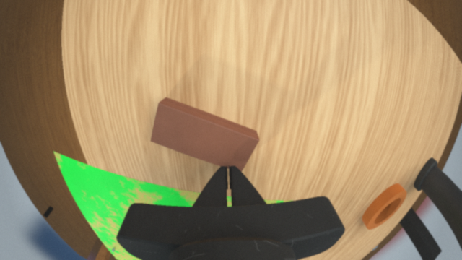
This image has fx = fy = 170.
The horizontal and vertical correction to target the block at (203, 134) is 2.0 cm left and 3.1 cm up.
The gap from the gripper tips to the roll of tape at (381, 204) is around 30.1 cm.
In the comparison of the point at (362, 74) and the point at (227, 18), the gripper's nearest is the point at (227, 18).
